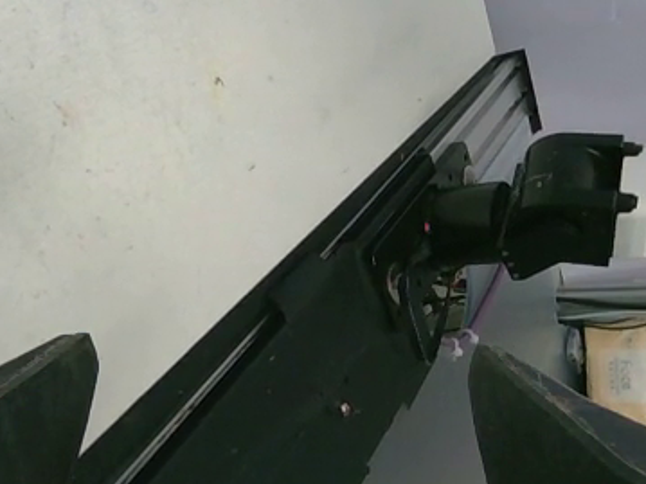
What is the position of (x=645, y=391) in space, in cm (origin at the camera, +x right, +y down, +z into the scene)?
(38.3, 17.8, 84.1)

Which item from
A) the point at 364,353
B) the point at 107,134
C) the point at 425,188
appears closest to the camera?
the point at 107,134

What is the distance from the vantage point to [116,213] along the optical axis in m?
0.313

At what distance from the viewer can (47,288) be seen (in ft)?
0.922

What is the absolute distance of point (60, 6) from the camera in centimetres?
29.6

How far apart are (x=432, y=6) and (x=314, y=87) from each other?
0.698 ft

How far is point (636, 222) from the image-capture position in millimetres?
446

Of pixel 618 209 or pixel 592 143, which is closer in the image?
pixel 618 209

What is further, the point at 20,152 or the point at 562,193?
the point at 562,193

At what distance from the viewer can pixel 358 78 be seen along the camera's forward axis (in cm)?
50.0

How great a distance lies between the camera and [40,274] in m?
0.278

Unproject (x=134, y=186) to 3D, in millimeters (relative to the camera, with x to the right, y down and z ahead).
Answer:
(-86, -25, 322)

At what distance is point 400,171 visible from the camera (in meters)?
0.538

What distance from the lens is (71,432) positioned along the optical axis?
133 millimetres

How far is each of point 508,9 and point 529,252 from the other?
0.358m

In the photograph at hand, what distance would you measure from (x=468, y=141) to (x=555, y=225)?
20.4 cm

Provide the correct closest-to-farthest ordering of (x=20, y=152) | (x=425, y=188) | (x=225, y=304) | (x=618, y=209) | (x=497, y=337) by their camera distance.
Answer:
(x=20, y=152) → (x=225, y=304) → (x=618, y=209) → (x=425, y=188) → (x=497, y=337)

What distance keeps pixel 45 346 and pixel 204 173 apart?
23.8cm

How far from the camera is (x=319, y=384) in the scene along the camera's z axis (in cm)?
43.2

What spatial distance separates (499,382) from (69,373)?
0.080 meters

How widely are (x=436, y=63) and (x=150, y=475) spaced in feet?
1.398

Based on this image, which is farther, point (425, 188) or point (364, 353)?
point (425, 188)

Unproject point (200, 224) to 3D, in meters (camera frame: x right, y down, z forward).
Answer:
(-0.062, -0.009, 0.357)
